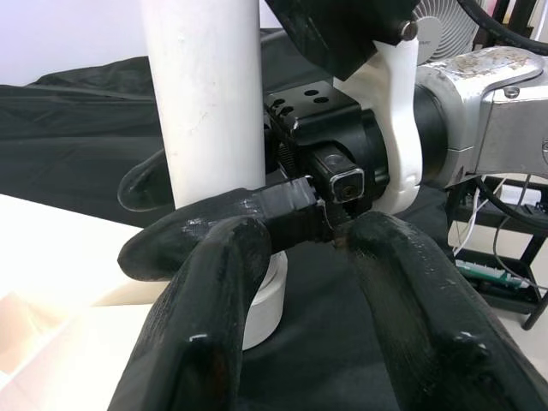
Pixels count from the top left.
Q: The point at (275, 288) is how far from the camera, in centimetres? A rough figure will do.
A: about 17 centimetres
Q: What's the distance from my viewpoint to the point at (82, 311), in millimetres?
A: about 152 millimetres
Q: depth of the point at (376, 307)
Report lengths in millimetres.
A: about 81 millimetres
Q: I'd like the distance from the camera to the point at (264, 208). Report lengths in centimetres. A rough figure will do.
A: about 12 centimetres
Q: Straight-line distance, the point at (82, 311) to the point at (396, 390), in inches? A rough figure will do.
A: about 5 inches
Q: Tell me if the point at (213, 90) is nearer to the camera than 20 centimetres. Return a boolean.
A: true
